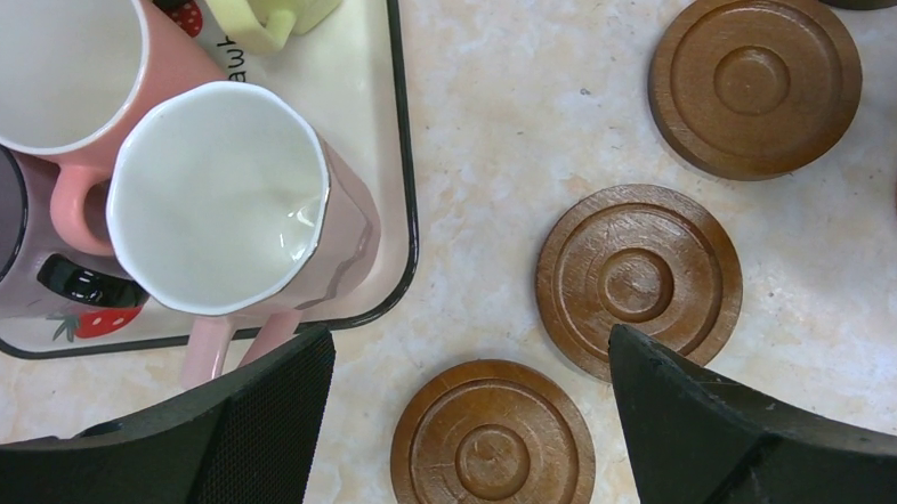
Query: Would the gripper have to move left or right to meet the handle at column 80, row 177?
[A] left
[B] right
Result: [A]
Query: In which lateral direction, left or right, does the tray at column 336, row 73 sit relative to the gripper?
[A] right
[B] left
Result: [B]
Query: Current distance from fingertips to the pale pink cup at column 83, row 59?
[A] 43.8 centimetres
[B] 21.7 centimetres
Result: [B]
